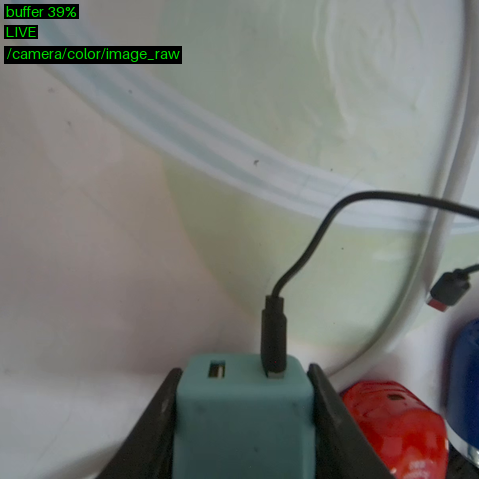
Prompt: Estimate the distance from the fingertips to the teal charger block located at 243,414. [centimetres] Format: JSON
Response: {"result_cm": 2.3}

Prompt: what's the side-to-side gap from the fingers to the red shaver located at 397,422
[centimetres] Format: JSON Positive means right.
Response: {"right_cm": 6.2}

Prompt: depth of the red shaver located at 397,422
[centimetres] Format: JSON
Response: {"result_cm": 10.9}

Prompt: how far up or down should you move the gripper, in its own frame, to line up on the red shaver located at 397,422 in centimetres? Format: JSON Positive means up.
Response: {"up_cm": -2.7}

